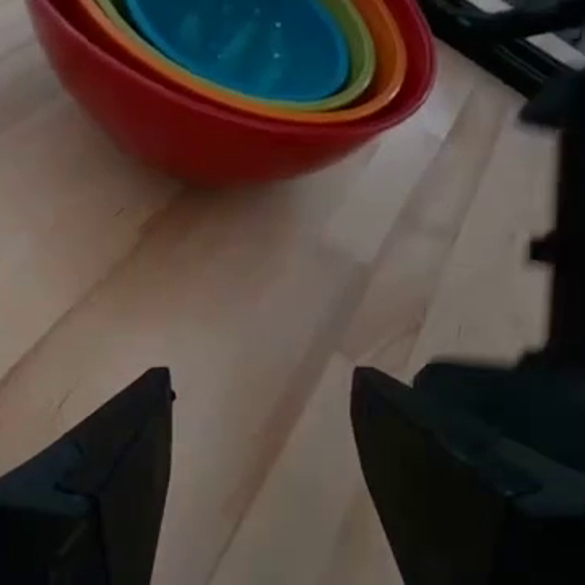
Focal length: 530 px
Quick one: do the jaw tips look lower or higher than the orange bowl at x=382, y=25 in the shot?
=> In the shot, the jaw tips appear lower than the orange bowl at x=382, y=25.
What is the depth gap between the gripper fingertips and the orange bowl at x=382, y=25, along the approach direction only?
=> About 29.5 cm.
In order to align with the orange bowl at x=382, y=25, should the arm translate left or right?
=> The answer is right.
